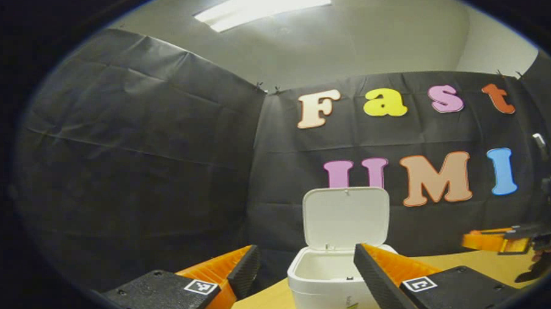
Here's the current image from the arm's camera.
[INFO] the bin seen at <333, 295> depth: 8 inches.
[INFO] pixel <320, 136> depth: 43 inches.
[INFO] pixel <320, 272> depth: 15 inches.
[INFO] pixel <360, 47> depth: 44 inches.
